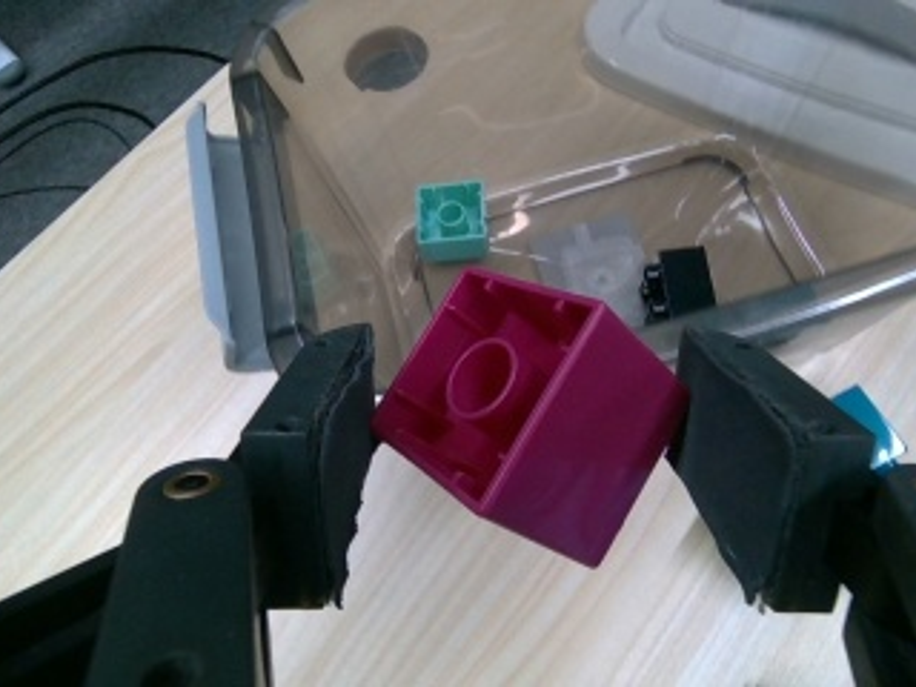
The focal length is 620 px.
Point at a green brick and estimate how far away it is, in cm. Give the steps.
Position in the image: (453, 218)
Edges: (452, 184), (452, 261)
Size in pixels = 261 - 184 = 77 px
Actual size ~ 3.7 cm
Distance = focal length * actual size / size in pixels = 620 * 3.7 / 77 = 29.8 cm
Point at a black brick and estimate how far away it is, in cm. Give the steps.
Position in the image: (682, 281)
Edges: (639, 290), (709, 276)
Size in pixels = sqrt((709 - 639)**2 + (290 - 276)**2) = 71 px
Actual size ~ 3.0 cm
Distance = focal length * actual size / size in pixels = 620 * 3.0 / 71 = 26.2 cm
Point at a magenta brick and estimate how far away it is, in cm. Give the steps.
Position in the image: (525, 413)
Edges: (422, 341), (650, 472)
Size in pixels = sqrt((650 - 422)**2 + (472 - 341)**2) = 263 px
Actual size ~ 4.1 cm
Distance = focal length * actual size / size in pixels = 620 * 4.1 / 263 = 9.7 cm
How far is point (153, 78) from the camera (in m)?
1.29
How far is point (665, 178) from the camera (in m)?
0.31
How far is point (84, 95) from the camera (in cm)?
129.4
